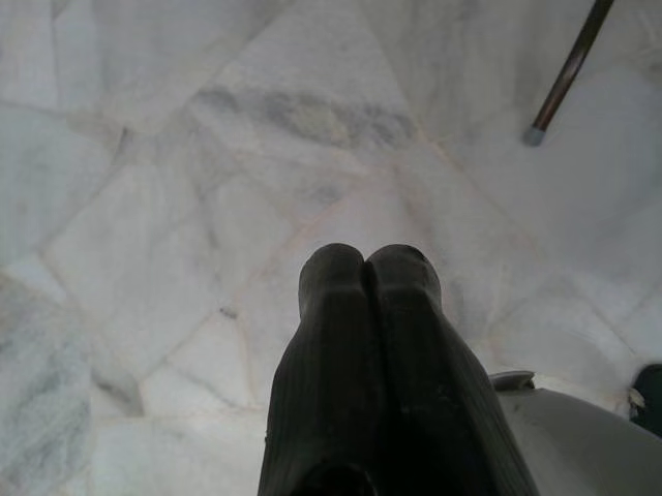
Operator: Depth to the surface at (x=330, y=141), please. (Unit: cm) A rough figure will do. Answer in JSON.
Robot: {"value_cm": 67}
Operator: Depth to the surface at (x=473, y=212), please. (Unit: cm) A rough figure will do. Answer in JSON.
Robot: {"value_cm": 62}
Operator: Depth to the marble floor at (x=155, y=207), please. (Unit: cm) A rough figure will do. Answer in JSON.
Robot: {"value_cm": 72}
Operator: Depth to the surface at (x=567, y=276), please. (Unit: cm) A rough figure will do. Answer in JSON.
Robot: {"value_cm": 59}
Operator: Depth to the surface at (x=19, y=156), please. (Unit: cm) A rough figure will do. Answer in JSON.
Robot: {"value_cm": 80}
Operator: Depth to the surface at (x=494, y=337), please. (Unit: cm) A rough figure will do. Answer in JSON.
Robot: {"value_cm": 60}
